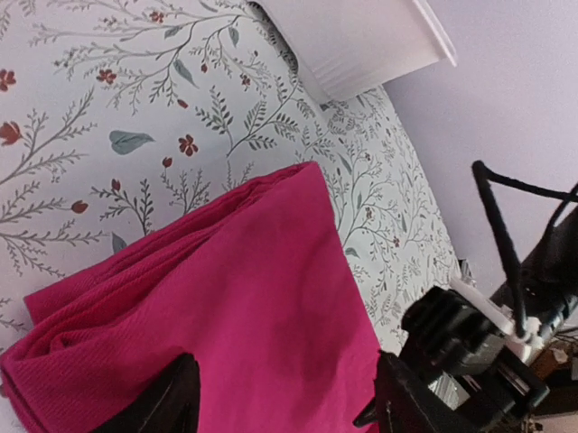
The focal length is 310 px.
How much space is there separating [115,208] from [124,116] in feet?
0.215

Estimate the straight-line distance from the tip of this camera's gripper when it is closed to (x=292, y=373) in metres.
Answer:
0.121

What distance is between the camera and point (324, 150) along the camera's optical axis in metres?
0.343

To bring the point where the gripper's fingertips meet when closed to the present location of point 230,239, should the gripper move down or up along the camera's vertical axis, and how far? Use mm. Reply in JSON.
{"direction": "up", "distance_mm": 36}

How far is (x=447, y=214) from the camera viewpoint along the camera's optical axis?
0.674 metres

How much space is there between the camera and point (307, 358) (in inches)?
8.40

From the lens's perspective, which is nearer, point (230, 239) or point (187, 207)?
point (230, 239)

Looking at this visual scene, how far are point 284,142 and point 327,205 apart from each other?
0.076m

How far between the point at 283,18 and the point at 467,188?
552 mm

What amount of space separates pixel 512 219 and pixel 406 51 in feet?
1.818

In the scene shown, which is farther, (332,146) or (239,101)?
(332,146)

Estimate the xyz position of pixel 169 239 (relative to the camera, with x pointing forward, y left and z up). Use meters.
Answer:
(0.171, 0.069, -0.016)

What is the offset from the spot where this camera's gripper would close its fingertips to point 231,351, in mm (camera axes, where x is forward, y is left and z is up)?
(70, 32, -29)

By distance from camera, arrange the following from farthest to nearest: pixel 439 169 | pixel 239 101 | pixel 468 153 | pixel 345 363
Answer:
pixel 439 169 > pixel 468 153 > pixel 239 101 > pixel 345 363

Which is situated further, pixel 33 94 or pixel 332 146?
pixel 332 146

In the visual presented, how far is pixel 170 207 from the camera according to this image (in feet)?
0.634

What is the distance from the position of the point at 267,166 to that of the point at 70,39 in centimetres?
19.6

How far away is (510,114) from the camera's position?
0.502 m

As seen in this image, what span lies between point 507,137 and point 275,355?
2.086 feet

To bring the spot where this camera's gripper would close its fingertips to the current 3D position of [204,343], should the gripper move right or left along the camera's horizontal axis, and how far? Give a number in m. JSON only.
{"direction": "left", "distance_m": 0.043}

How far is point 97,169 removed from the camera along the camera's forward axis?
16.3cm

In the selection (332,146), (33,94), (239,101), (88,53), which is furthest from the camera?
(332,146)

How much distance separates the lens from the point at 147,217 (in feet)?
0.592

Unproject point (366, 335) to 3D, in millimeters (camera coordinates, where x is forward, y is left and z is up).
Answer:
(268, -75, -116)

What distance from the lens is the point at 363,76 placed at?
0.996 feet

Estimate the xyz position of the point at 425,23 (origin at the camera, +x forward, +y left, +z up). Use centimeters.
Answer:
(22.6, -12.8, 17.4)

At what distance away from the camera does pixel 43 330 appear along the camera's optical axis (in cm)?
10.1
